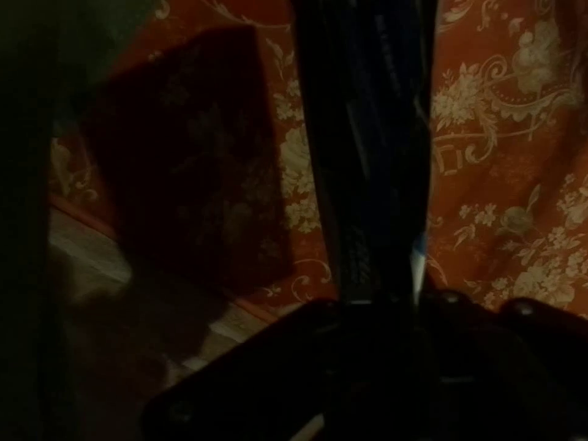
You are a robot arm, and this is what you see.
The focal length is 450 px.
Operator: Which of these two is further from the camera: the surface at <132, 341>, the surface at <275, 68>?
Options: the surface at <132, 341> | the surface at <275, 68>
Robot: the surface at <132, 341>
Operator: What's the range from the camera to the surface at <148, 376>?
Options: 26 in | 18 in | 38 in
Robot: 18 in
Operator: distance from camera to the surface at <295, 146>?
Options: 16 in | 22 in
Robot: 16 in
